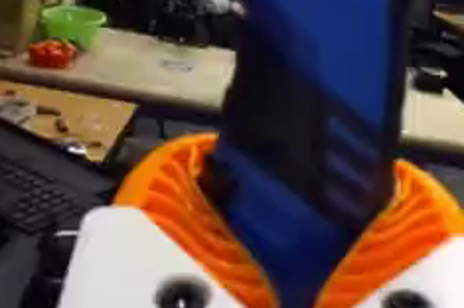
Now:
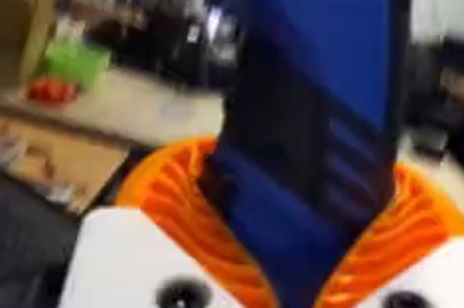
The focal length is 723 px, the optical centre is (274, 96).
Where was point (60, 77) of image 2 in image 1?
[59, 40]
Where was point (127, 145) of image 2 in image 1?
[133, 100]
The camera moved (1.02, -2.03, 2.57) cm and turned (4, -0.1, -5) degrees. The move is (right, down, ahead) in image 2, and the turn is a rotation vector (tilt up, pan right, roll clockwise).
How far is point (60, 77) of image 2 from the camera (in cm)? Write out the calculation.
Match in image 1: (59, 40)
Lens distortion: small
With the camera's turn undone = (59, 40) rotated by (-4, 0.1, 5) degrees = (65, 72)
Disparity in x = 65 − 60 = 5 px, too small to triangulate
Depth by eye ≈ 255.4 cm
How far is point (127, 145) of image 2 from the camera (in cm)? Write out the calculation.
Match in image 1: (133, 100)
Lens distortion: small
With the camera's turn undone = (133, 100) rotated by (-4, 0.1, 5) degrees = (132, 138)
Disparity in y = 138 − 145 = -7 px, too small to triangulate
Depth by eye ≈ 223.8 cm
